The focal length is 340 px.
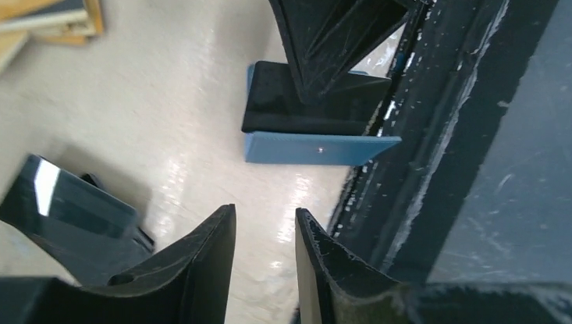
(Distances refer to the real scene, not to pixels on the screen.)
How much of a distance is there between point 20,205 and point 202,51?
0.177 m

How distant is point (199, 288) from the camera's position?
0.240 ft

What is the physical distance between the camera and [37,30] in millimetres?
226

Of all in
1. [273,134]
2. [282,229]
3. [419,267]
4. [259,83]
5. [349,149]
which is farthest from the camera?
[419,267]

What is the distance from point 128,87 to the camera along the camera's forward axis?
0.869 ft

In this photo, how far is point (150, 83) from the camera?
26.7 cm

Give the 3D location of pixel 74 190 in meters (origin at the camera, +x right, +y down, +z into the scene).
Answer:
(-0.157, 0.021, 0.245)

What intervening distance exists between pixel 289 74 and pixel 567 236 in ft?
1.197

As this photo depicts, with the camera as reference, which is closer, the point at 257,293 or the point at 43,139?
the point at 43,139

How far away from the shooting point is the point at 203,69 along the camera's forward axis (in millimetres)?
272

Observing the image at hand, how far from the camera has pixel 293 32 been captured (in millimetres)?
160

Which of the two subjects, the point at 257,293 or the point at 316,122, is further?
the point at 257,293

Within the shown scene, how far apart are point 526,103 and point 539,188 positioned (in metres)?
0.089

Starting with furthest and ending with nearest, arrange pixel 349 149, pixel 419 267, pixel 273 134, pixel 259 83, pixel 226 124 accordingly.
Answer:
pixel 419 267, pixel 226 124, pixel 349 149, pixel 273 134, pixel 259 83

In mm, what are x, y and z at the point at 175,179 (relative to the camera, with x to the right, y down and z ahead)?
(-95, 15, 285)

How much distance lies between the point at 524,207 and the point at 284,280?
25.3 centimetres

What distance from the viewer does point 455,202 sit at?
0.327 m

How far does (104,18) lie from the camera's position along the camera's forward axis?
252 millimetres

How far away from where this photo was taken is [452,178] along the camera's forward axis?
0.321 m

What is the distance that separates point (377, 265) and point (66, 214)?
27.3 centimetres

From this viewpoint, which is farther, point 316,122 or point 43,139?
point 43,139

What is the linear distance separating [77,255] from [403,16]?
0.892 ft

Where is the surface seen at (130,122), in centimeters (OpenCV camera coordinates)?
(-12.7, -3.2, 27.0)
